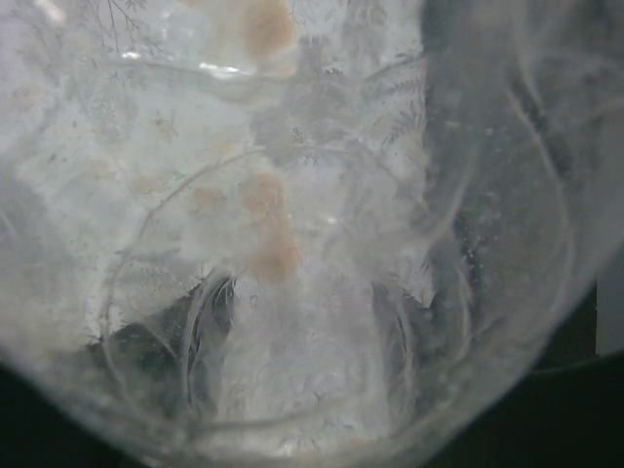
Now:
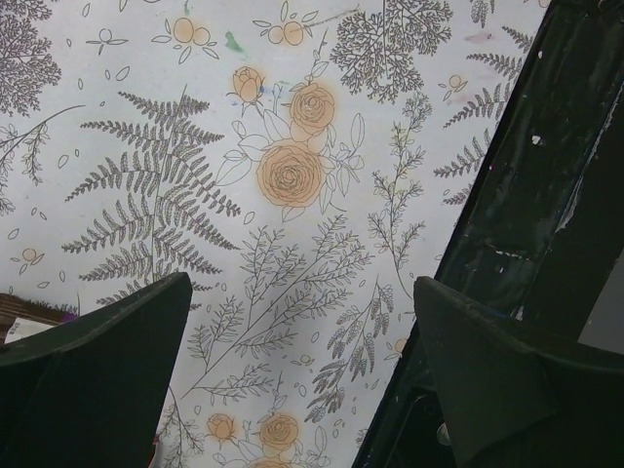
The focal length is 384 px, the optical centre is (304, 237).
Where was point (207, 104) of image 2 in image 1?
[182, 232]
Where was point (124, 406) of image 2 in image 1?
on the gripper
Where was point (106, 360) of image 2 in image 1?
on the gripper
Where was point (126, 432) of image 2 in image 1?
on the gripper
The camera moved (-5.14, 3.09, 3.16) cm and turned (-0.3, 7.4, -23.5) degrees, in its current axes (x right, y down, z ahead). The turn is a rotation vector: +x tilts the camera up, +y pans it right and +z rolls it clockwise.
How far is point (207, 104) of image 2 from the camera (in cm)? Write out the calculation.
Match in image 1: (182, 232)
Lens distortion: small
Corrected for the turn = (182, 232) rotated by (0.3, -7.4, 23.5) degrees = (140, 169)
Disparity in x = 140 − 207 = -67 px
Pixels from centre = 140 − 304 = -164 px
Depth = (focal length × move right − pixels from centre × move ahead) ÷ disparity = (384 × (-5.14) − (-164) × 3.16) ÷ (-67) = (-1973.76 − (-518.24)) ÷ (-67) = -1455.52 ÷ (-67) = 21.7 cm
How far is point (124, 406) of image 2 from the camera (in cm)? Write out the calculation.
Match in image 1: it moves with the camera, so can't triangulate
Depth ≈ 10.0 cm
